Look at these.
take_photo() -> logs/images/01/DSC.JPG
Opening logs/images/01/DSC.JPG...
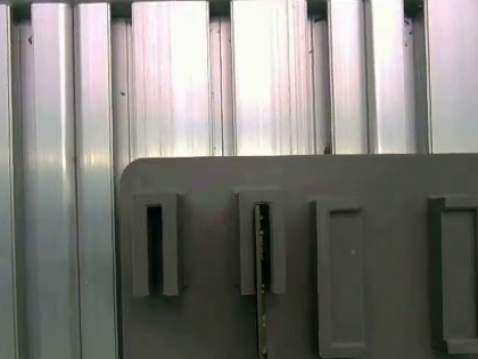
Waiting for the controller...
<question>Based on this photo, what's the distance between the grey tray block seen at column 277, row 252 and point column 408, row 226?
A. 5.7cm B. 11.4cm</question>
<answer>A</answer>
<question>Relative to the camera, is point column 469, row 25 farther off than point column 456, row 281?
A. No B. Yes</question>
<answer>B</answer>
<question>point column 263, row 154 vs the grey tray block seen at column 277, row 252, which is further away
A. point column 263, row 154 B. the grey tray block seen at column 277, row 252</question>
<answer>A</answer>
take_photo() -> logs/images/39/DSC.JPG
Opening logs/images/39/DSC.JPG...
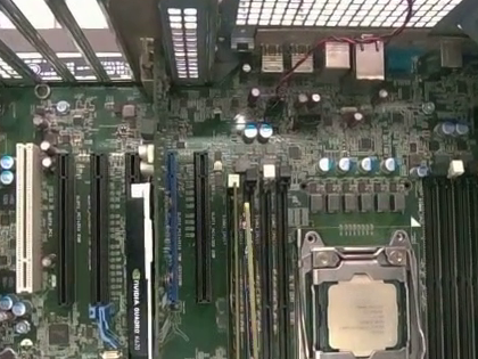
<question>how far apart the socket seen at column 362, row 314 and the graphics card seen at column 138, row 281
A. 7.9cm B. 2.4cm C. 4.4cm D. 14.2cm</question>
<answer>D</answer>
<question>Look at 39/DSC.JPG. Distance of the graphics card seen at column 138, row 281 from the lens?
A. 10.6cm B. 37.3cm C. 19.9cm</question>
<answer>C</answer>
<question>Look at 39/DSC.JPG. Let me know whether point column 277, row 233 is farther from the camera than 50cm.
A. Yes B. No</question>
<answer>B</answer>
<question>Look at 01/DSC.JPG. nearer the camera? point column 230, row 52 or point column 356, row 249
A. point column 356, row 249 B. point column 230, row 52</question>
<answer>A</answer>
